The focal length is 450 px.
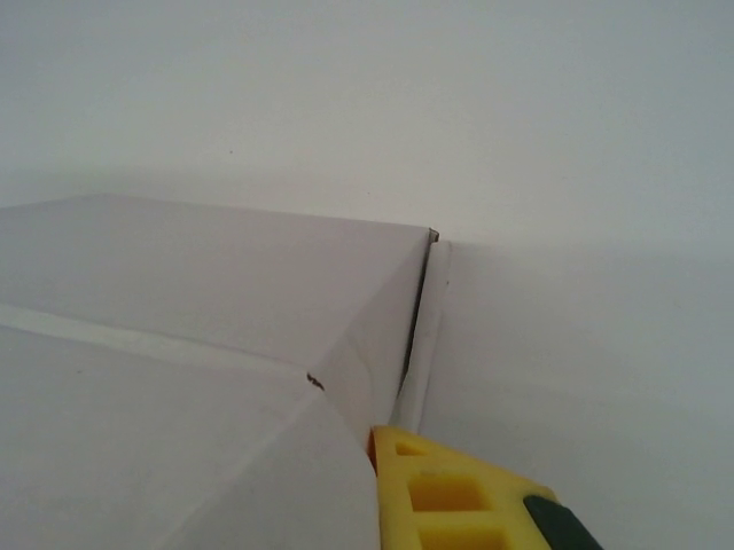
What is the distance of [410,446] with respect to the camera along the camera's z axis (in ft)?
0.268

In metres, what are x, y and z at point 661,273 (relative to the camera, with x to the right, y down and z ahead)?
(0.111, 0.000, 0.169)

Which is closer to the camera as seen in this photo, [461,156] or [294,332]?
[294,332]

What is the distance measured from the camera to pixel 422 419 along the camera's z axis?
15.2 cm

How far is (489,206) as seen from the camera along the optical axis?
202 millimetres

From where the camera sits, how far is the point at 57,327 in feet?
0.273

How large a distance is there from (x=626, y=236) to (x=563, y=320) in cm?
4.9

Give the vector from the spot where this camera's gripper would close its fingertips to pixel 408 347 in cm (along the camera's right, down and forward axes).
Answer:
(1.3, -1.0, 6.3)

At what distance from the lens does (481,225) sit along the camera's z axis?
0.648ft

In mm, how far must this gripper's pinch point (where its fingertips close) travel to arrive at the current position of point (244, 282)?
48

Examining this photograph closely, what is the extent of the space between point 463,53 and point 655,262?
0.179 m

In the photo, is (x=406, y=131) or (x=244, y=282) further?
(x=406, y=131)

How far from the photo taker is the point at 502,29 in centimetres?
28.7

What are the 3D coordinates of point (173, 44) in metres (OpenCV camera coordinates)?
(-0.157, -0.185, 0.357)

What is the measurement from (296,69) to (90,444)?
0.293 m

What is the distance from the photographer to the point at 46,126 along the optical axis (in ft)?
1.030

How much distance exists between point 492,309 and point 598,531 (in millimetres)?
77

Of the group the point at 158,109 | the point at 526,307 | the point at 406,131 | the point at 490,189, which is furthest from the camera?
the point at 158,109

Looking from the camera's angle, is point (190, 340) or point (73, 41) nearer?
point (190, 340)

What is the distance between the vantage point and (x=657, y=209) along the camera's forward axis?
0.612ft

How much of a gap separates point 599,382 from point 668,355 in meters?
0.026

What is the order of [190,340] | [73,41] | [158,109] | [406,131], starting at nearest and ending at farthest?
[190,340] → [406,131] → [158,109] → [73,41]

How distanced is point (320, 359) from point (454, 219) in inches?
5.55

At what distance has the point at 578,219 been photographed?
190 millimetres

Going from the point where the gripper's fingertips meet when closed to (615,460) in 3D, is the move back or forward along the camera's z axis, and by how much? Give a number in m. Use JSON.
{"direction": "forward", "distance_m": 0.042}

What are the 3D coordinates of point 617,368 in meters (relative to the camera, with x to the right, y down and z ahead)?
(0.085, 0.032, 0.151)

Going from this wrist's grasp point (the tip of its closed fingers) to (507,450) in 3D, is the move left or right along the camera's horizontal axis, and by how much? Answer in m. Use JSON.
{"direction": "right", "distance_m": 0.043}
